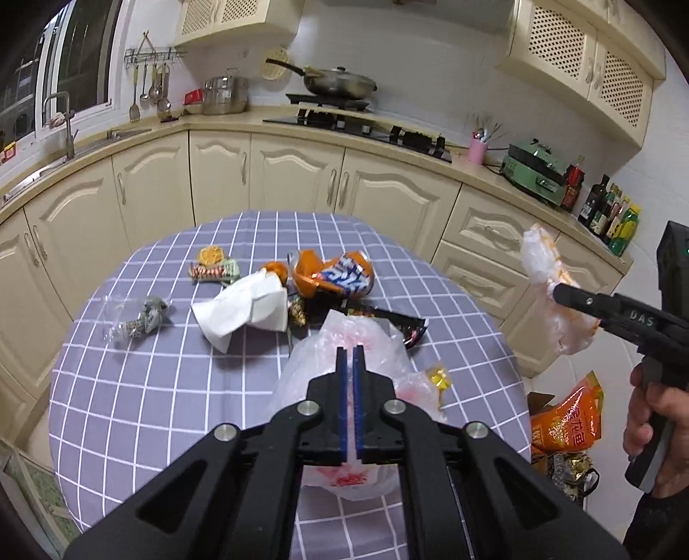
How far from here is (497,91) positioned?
861 mm

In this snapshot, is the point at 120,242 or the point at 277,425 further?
the point at 120,242

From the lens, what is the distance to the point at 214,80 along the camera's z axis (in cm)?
99.2

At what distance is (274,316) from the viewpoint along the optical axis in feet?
0.763

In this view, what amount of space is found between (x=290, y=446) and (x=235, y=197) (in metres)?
1.217

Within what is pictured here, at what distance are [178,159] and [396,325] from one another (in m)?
1.275

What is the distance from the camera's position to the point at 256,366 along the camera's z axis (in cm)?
23.0

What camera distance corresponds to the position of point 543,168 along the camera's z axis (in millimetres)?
684

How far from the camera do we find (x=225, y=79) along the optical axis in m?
1.006

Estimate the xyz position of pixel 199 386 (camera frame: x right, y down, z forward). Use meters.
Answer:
(-0.132, 0.088, 0.201)

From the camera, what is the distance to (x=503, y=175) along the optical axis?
3.053ft

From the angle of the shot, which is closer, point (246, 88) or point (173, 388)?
point (173, 388)

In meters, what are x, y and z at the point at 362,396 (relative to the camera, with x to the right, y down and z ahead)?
(0.006, 0.038, 0.088)

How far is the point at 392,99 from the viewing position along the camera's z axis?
109.1cm

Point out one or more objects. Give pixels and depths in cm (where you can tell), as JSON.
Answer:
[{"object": "white tissue", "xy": [246, 306], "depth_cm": 21.4}, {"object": "crushed orange packet", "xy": [332, 275]}, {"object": "clear wrapper", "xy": [138, 318]}, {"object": "yellow sweet wrapper", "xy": [437, 377]}, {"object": "dark wrapper", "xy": [404, 330]}, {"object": "purple checked table", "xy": [150, 387], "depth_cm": 18.3}]

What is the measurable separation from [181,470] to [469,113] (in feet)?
4.807

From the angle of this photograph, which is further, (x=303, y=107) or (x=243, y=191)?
(x=243, y=191)

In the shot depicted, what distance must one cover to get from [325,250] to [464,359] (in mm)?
244
